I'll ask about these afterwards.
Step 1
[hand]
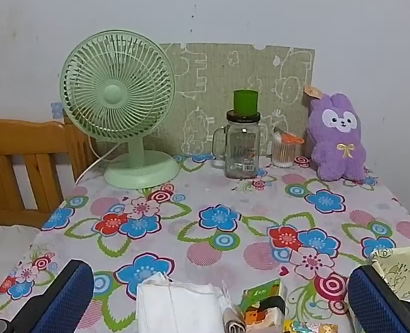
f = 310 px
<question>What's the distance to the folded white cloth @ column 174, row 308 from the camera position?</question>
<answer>about 28.4 centimeters</answer>
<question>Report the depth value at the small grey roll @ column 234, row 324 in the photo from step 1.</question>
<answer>about 27.0 centimeters</answer>
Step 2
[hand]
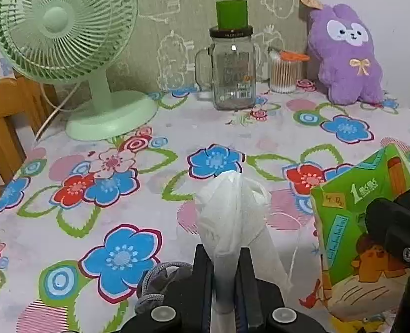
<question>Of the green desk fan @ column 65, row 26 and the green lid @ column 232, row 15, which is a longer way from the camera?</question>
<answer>the green lid</answer>
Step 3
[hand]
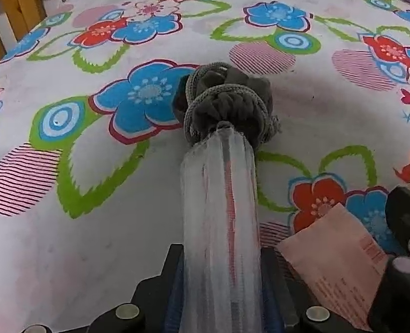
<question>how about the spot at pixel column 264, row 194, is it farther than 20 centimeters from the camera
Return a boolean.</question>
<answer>false</answer>
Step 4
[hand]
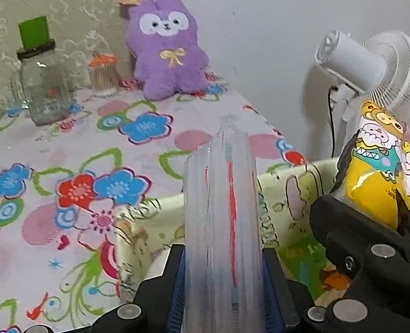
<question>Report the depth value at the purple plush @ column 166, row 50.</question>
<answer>about 50.9 centimeters</answer>
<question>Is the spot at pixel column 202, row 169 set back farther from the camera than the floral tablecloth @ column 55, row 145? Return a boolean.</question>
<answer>false</answer>
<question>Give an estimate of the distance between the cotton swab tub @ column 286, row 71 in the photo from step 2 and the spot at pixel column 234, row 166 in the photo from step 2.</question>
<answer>about 26.9 centimeters</answer>
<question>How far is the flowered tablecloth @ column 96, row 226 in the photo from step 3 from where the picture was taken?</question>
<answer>about 14.4 centimeters</answer>
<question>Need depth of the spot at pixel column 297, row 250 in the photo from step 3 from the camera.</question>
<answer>about 12.3 centimeters</answer>
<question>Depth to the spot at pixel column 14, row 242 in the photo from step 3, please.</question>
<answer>about 14.0 centimeters</answer>
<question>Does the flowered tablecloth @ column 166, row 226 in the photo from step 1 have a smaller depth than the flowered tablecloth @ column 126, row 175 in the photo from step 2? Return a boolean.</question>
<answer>false</answer>
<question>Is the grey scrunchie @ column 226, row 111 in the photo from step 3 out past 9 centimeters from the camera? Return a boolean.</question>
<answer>true</answer>
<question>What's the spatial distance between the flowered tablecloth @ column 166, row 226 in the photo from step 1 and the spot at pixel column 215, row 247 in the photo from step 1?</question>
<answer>about 10.1 centimeters</answer>
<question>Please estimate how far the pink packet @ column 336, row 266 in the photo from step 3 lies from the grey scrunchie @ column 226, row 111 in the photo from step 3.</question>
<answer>about 8.5 centimeters</answer>
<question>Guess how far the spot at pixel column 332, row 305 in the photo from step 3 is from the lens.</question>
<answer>about 10.2 centimeters</answer>
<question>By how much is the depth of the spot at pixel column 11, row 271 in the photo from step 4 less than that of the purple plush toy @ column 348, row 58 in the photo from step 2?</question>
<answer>23.8 centimeters</answer>
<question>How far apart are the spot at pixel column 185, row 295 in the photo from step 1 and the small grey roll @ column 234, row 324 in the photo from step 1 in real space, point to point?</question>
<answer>about 6.0 centimeters</answer>
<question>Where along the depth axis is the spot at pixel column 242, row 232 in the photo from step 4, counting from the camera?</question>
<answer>about 10.4 centimeters</answer>
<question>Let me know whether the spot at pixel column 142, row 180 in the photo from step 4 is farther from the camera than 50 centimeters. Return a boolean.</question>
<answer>false</answer>
